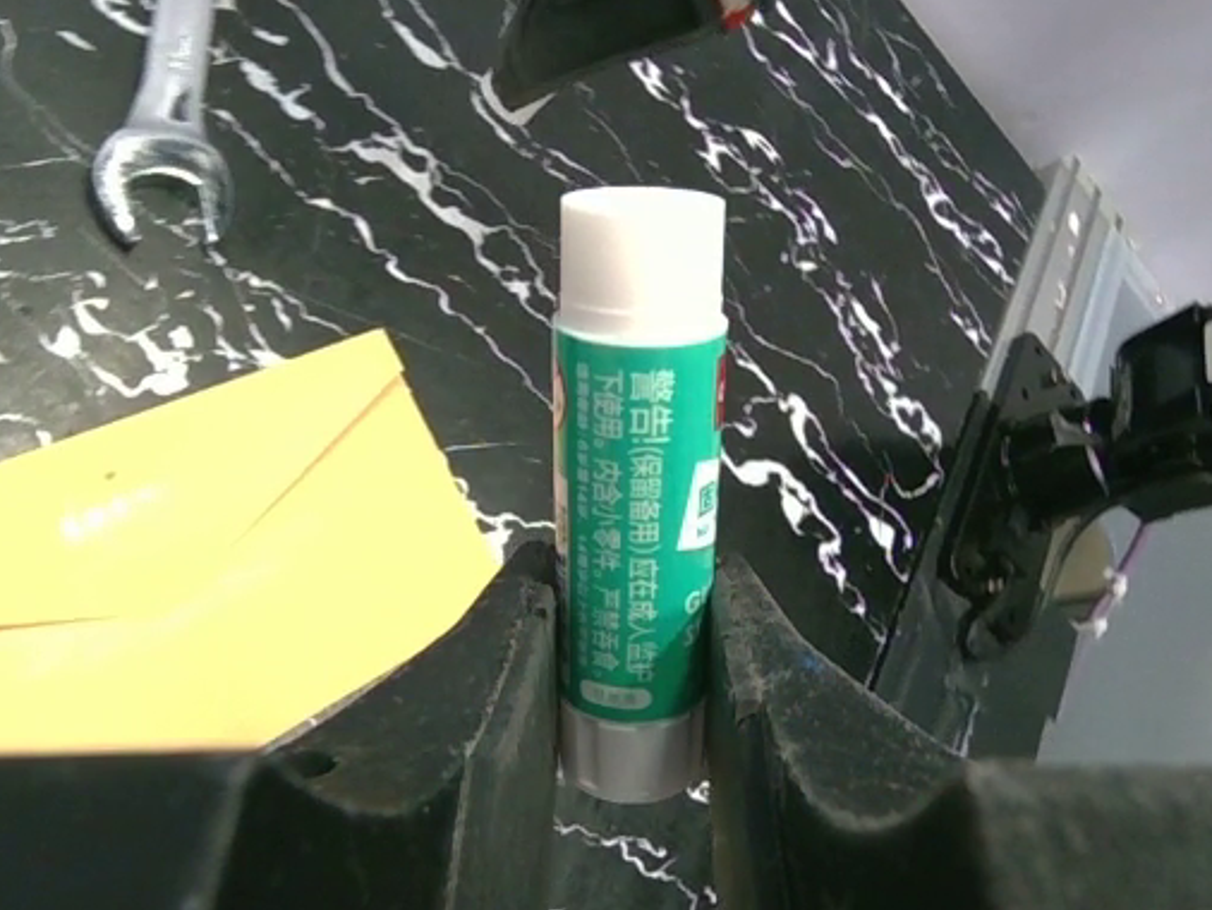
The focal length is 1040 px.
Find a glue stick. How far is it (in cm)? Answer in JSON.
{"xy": [643, 233], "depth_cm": 10.4}
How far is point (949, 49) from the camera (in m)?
0.706
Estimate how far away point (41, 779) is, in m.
0.033
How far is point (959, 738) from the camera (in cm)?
52.1
